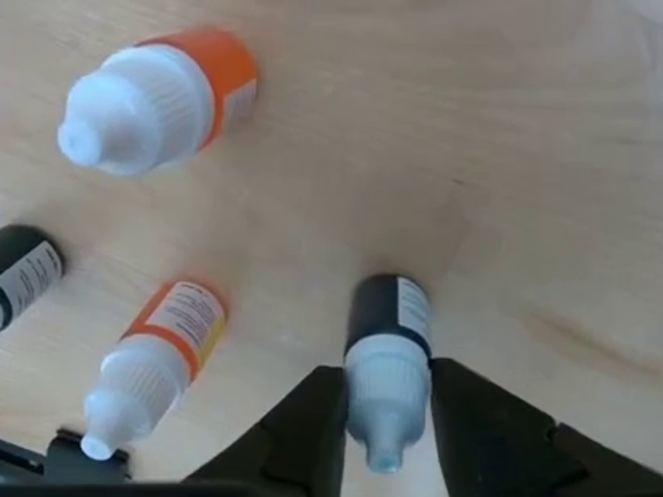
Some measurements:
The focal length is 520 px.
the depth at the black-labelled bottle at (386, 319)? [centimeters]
10.6 centimeters, roughly.
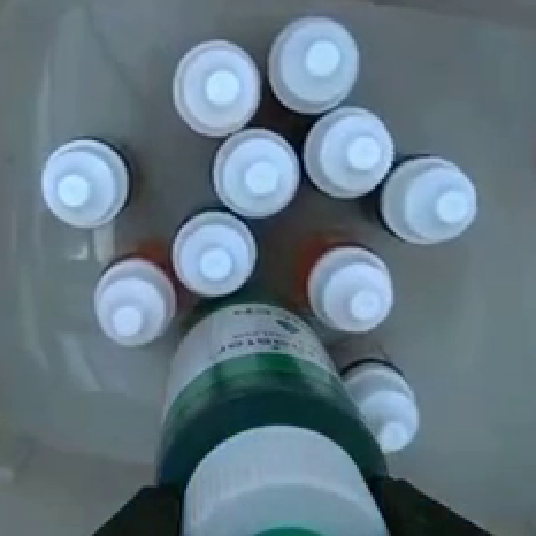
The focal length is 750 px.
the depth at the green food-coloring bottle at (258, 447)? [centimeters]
9.6 centimeters, roughly.
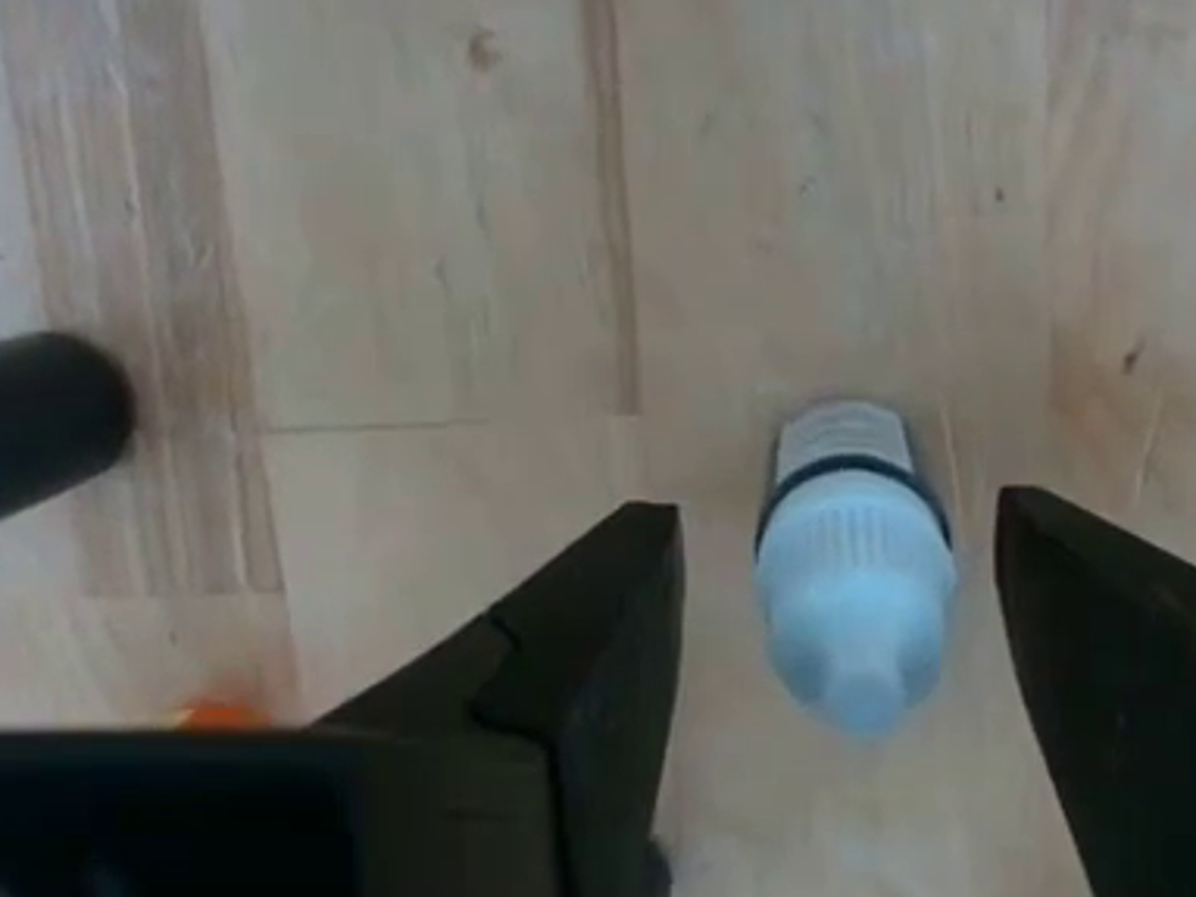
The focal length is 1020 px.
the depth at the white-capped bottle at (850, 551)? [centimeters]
8.6 centimeters, roughly.
